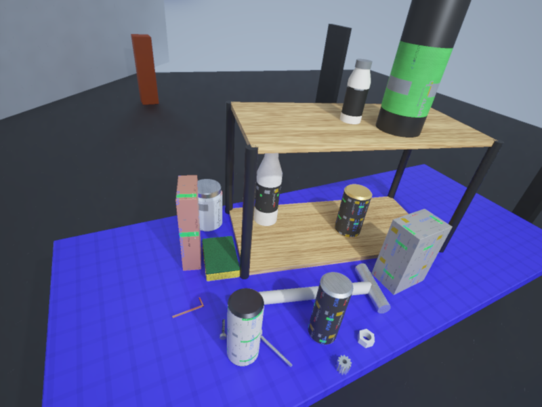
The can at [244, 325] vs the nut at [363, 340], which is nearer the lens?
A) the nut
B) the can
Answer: B)
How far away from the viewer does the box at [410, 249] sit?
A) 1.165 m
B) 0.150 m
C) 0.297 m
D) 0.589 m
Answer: D)
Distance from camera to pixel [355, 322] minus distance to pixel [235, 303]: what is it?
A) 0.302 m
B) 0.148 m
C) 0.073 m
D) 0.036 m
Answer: B)
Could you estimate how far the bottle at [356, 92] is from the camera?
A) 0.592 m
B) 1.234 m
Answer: A)
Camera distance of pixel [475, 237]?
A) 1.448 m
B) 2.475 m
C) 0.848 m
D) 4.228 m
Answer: C)
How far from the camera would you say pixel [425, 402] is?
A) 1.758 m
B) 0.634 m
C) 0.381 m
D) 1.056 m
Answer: D)
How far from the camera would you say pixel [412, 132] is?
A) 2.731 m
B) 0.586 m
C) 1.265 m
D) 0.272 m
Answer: B)
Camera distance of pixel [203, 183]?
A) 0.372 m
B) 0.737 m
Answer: B)
